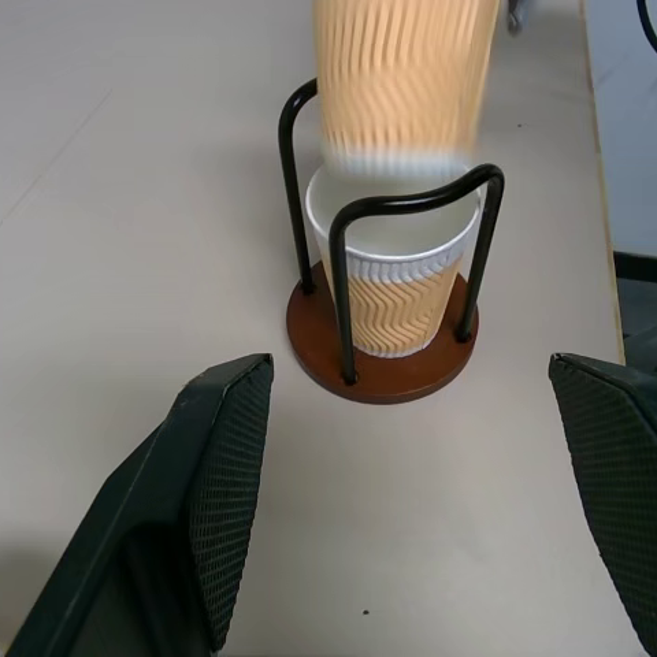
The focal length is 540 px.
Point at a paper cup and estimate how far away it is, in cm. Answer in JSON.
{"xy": [400, 62], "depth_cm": 16.5}
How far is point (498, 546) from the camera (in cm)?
23.5
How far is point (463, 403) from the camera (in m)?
0.276
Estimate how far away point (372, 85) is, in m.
0.171
